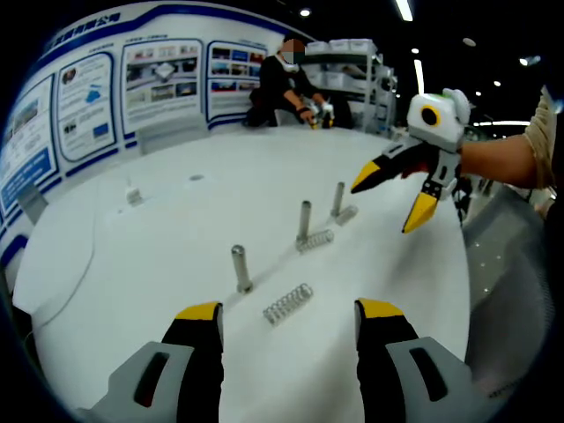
**Question:** What is the depth value of the spot at (409, 192), in cm? Answer in JSON.
**Answer:** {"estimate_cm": 41.4}

**Question:** how far the spot at (409, 192) from the spot at (171, 102)
I need it in cm. Answer in JSON.
**Answer:** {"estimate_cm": 216.5}

**Question:** From where the camera is, is the spot at (189, 100) the more distant one compared to the spot at (322, 202)? Answer in JSON.
**Answer:** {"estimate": true}

**Question:** camera to the spot at (338, 272) distance pls
I need it in cm. Answer in JSON.
**Answer:** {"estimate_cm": 20.6}

**Question:** If you measured from the camera, how much farther would the spot at (171, 102) be than the spot at (125, 249), in cm? Answer in JSON.
**Answer:** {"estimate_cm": 123.5}

**Question:** Distance of the spot at (238, 232) from the lens, in cm? Answer in JSON.
**Answer:** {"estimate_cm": 26.1}

**Question:** If you stretched a string from the spot at (238, 232) straight to the spot at (322, 202), how long would it be, in cm? Answer in JSON.
**Answer:** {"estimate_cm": 16.7}

